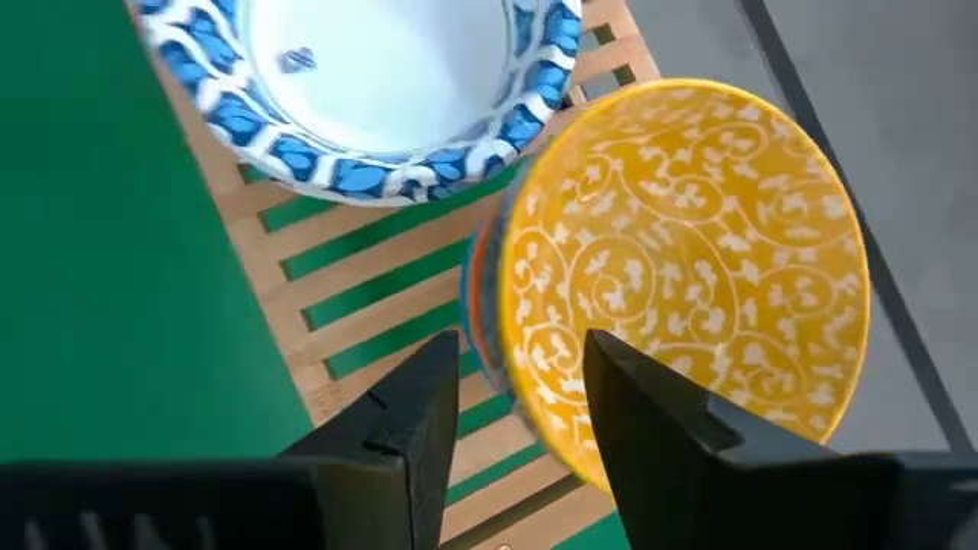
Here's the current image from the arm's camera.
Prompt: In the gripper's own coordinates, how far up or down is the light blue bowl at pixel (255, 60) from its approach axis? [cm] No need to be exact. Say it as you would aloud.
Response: up seven centimetres

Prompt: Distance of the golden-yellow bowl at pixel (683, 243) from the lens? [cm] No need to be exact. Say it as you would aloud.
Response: eighteen centimetres

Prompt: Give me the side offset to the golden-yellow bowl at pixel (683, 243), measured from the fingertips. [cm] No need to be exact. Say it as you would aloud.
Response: right six centimetres

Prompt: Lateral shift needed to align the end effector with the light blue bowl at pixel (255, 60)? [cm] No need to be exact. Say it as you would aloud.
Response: left twelve centimetres

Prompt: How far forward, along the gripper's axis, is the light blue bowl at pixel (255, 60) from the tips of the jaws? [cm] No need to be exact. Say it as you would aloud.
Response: sixteen centimetres

